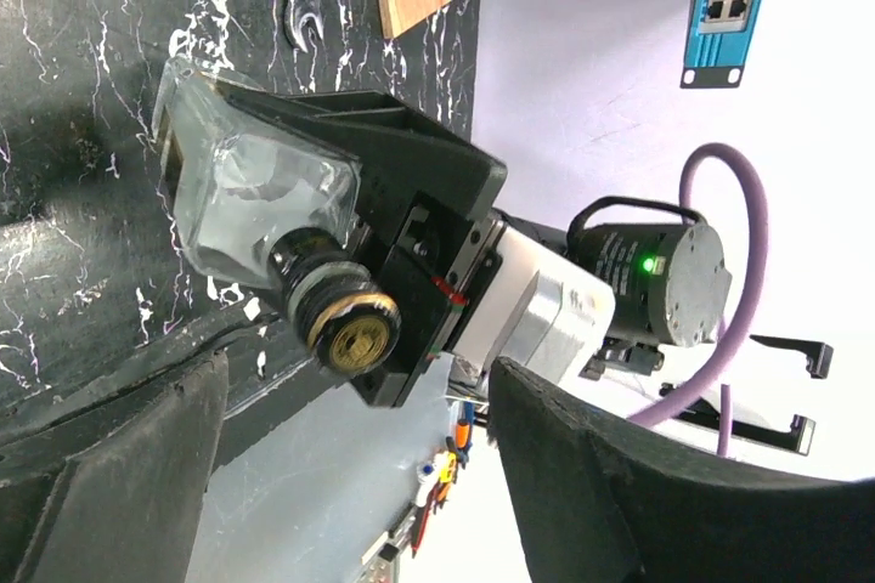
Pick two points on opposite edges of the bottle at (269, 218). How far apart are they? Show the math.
True span ≈ 7.3 cm
Endpoints: (223, 279), (325, 147)
Span in pixels = √((325 - 223)² + (279 - 147)²) = 167 px
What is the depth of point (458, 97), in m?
0.749
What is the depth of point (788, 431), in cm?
41.2
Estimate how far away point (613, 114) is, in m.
0.722
